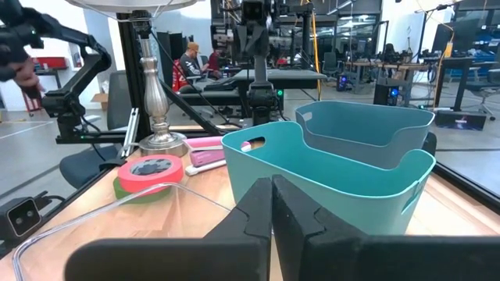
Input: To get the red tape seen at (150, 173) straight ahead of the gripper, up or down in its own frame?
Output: down
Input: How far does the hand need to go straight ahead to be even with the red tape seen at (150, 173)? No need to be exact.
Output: approx. 12 in
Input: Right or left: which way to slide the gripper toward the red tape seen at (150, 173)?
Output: left
